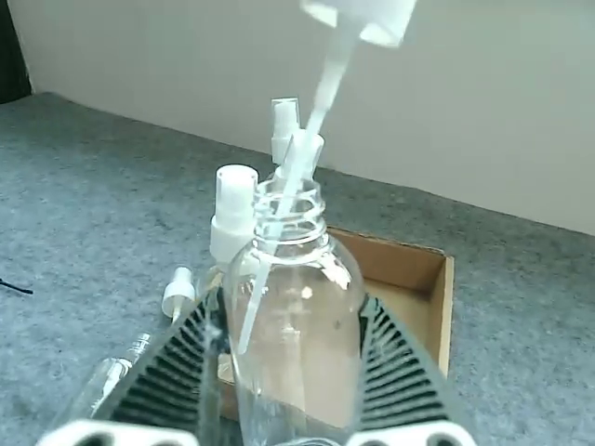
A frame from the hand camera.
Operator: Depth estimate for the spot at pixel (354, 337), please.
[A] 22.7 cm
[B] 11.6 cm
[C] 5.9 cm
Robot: B
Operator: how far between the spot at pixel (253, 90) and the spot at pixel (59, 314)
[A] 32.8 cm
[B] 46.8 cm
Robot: A
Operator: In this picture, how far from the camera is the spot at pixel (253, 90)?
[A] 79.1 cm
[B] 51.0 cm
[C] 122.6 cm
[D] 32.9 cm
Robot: B
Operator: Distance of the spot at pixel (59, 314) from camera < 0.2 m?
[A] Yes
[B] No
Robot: B
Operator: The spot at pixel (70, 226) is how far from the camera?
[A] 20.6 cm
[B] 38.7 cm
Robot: B
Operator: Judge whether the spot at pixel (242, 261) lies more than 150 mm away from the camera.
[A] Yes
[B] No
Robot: B
